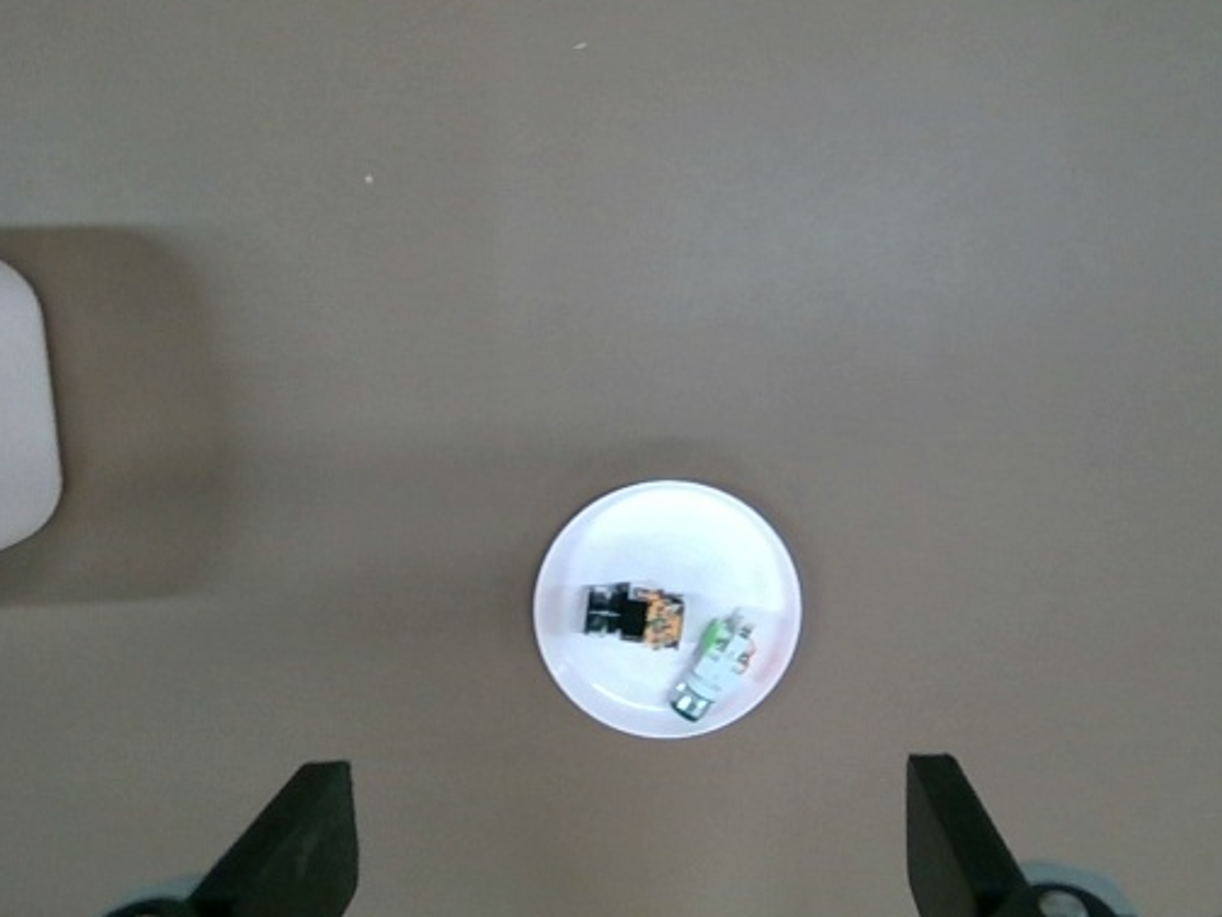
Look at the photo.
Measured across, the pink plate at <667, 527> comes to 0.188m.
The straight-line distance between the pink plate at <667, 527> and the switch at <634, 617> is 0.066m.
